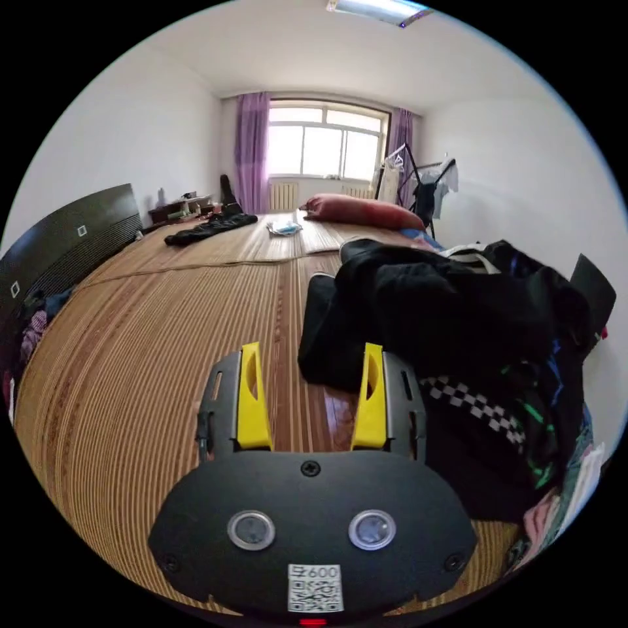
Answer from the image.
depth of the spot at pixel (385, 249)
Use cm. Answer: Around 25.5 centimetres.
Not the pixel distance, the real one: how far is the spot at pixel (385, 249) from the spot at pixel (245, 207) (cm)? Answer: 424.0 centimetres
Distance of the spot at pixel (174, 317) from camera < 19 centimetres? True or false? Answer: false
